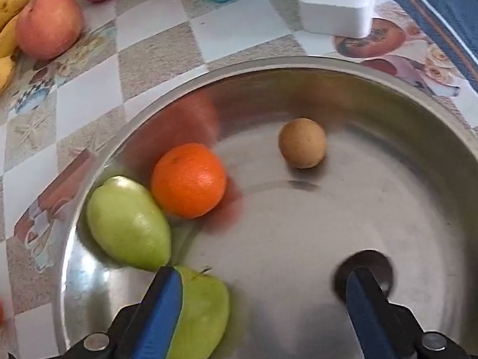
<question>In the camera image, which one lacks the other on its left side: the white block at (328, 11) or the tangerine at (188, 176)?</question>
<answer>the tangerine</answer>
<question>Which way in the image should the white block at (328, 11) be dragged so it ends up nearer the tangerine at (188, 176), left or right?</question>
<answer>left</answer>
